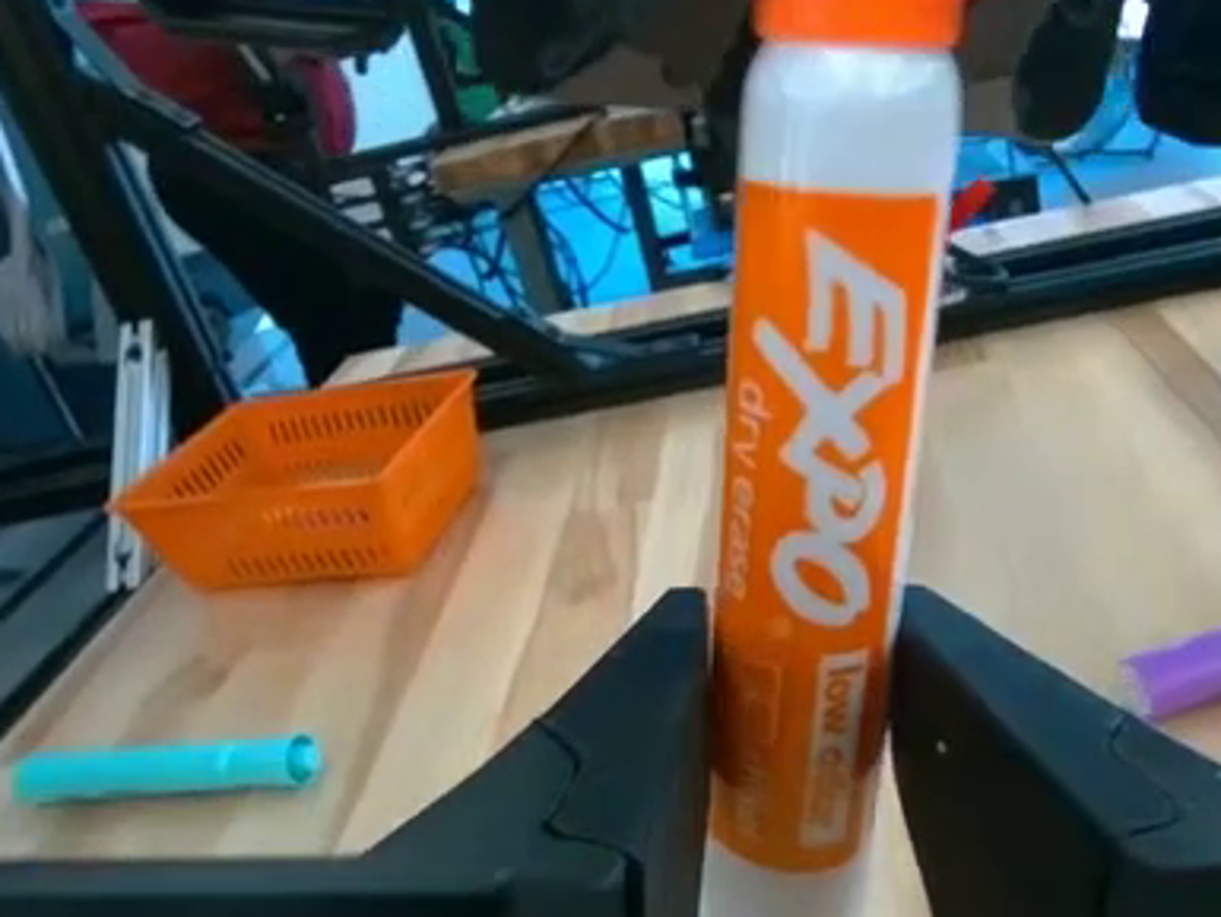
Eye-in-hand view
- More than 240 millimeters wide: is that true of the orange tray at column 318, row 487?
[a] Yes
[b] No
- [b]
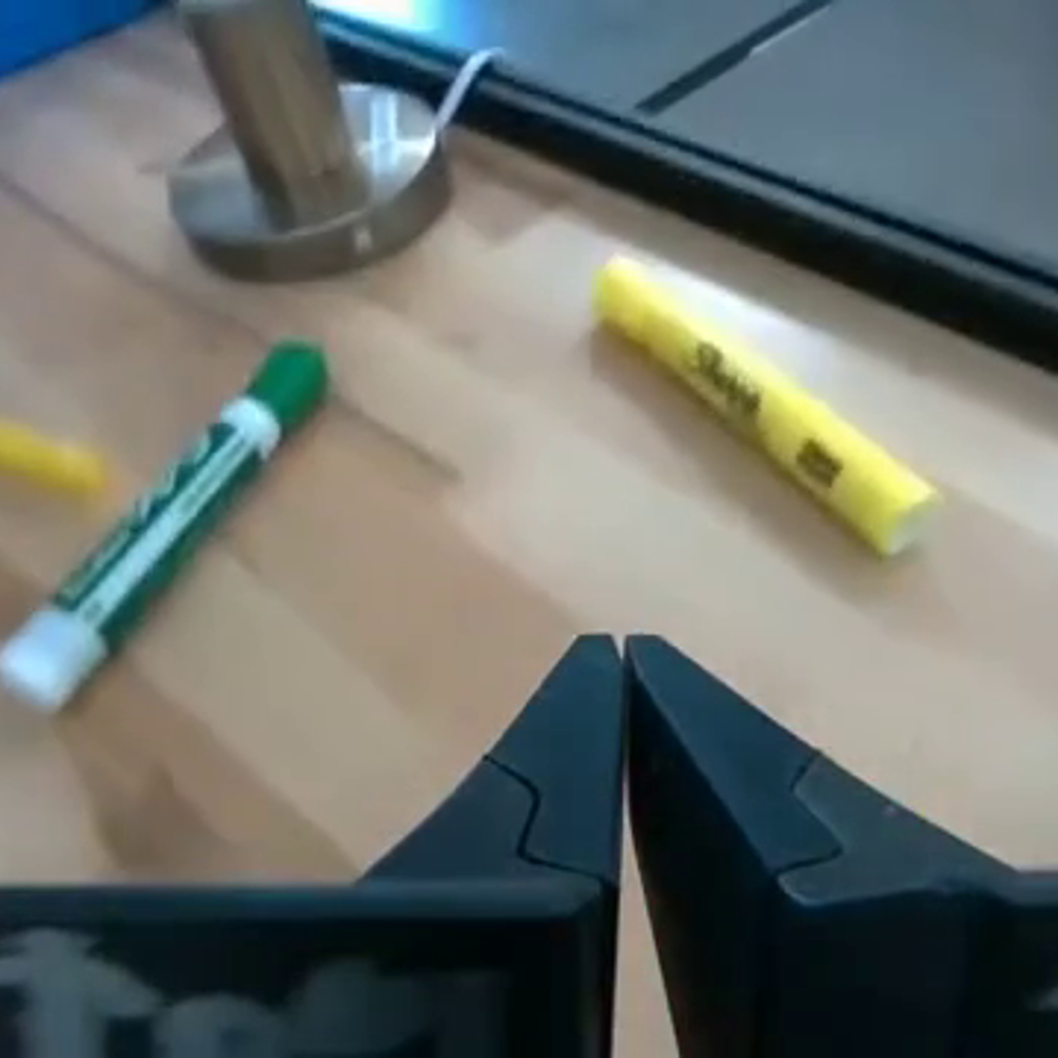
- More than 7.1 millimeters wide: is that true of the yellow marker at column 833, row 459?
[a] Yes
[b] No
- [a]
